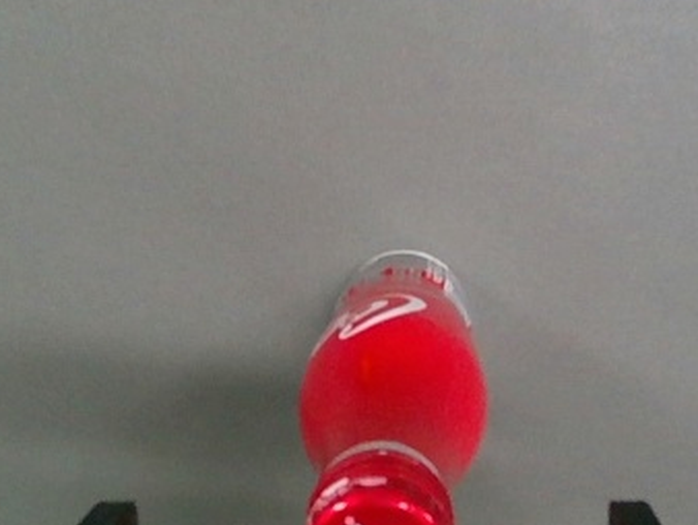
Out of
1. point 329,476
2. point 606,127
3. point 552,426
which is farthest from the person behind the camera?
point 552,426

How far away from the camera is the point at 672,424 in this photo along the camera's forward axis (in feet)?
1.05

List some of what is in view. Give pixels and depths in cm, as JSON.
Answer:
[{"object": "coke bottle", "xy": [391, 428], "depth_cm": 16.4}]

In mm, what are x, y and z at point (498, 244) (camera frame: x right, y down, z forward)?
(60, -7, 313)

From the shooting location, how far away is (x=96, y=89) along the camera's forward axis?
0.31 meters

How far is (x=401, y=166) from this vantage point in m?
0.31

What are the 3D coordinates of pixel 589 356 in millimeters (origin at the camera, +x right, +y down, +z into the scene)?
(98, 38, 318)

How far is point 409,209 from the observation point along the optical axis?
0.31 m

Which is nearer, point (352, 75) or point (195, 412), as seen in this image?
point (352, 75)

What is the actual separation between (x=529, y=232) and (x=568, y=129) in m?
0.04

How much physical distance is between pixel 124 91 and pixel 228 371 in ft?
0.39

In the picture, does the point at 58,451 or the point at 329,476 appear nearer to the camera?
the point at 329,476

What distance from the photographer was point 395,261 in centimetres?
31.4

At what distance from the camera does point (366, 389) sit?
0.598ft

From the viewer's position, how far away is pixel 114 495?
34.3 cm

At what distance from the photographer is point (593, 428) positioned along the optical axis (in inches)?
12.73

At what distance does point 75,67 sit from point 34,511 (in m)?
0.18
